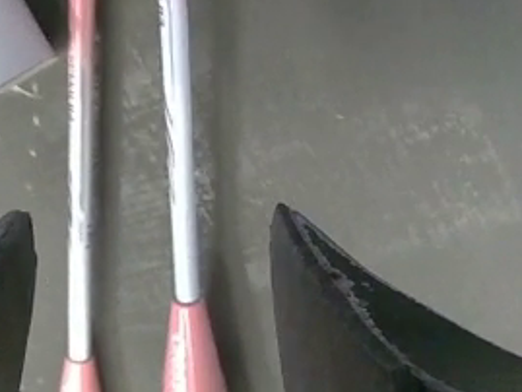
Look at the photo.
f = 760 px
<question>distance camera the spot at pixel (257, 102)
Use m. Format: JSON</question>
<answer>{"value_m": 0.198}</answer>
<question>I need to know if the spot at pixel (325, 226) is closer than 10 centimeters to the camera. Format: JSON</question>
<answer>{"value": false}</answer>
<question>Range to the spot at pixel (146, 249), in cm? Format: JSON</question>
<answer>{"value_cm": 23.3}</answer>
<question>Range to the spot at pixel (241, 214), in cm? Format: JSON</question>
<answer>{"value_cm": 21.6}</answer>
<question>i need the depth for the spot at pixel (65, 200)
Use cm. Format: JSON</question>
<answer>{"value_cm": 23.6}</answer>
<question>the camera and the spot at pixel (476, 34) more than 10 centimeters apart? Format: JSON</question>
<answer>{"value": true}</answer>
